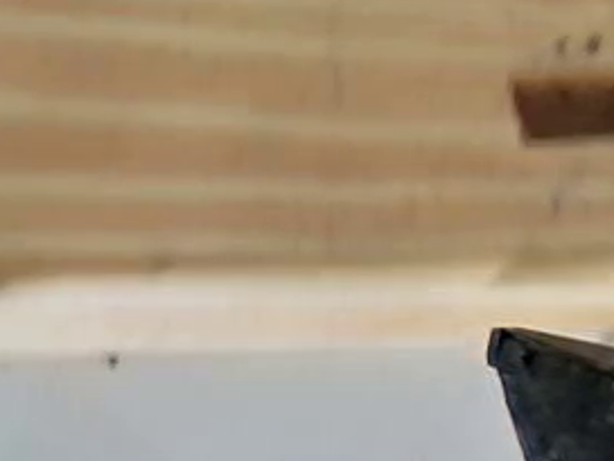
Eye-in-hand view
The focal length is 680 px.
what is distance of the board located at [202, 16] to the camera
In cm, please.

14

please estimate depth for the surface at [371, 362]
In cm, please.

13

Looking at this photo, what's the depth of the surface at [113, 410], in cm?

12

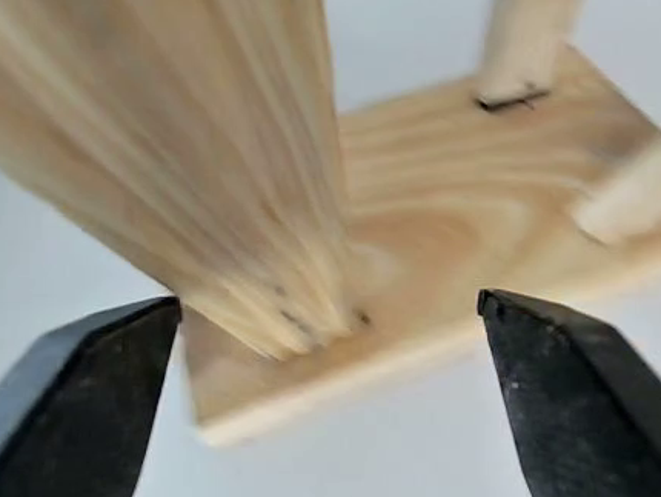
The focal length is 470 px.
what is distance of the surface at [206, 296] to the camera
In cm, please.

10

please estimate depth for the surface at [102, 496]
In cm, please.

7

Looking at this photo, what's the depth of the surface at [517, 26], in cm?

19

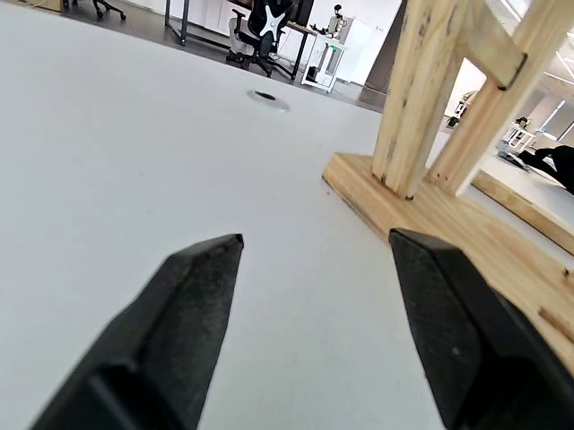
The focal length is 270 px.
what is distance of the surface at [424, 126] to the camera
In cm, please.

20

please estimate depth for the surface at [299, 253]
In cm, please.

17

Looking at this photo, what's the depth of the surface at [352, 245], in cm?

20

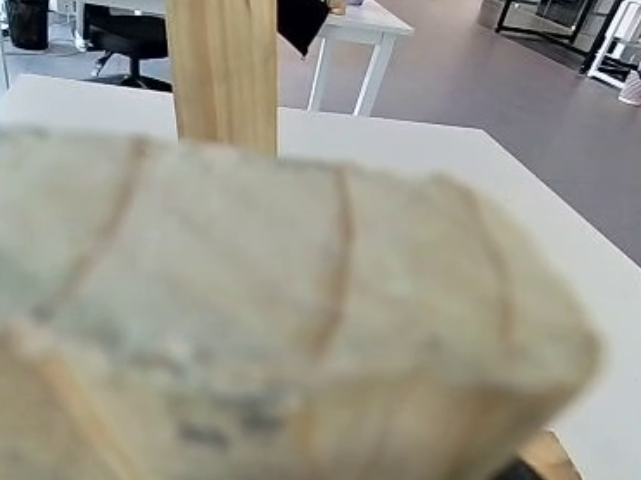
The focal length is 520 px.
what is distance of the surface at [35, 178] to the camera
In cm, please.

5

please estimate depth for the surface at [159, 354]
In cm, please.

4

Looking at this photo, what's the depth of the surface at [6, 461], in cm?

5

